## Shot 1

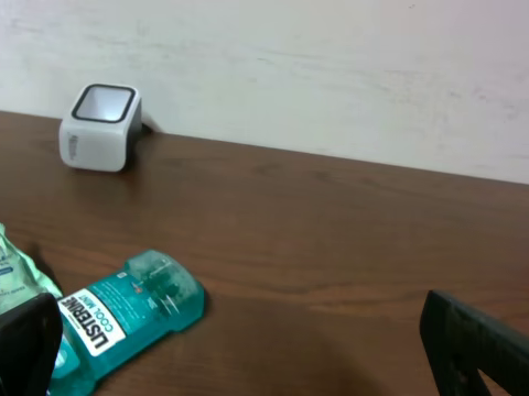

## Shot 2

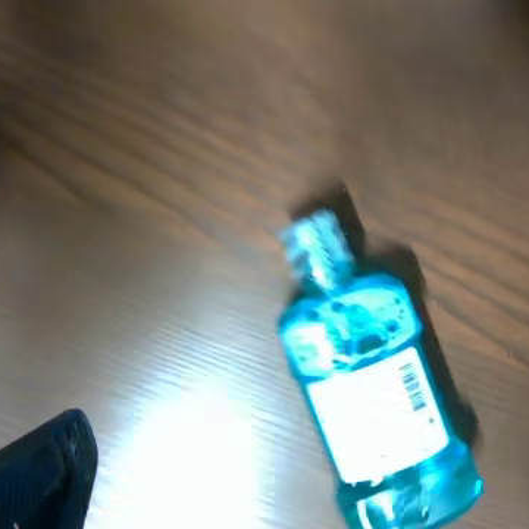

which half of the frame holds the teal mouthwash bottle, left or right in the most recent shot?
right

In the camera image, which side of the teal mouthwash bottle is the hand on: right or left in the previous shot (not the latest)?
right

